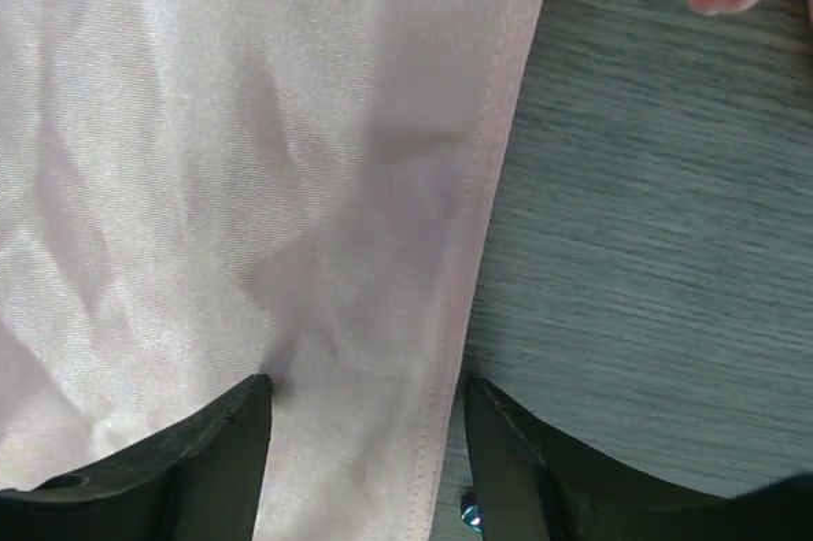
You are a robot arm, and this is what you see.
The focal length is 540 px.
Question: Advance the TCP 5 centimeters along its approach direction: would it remain short of the cloth seen at [199, 195]? Answer yes or no.
Answer: No

Question: what sideways move puts the gripper in line with the cloth seen at [199, 195]? (Unit: centimeters)
Answer: 4.0 left

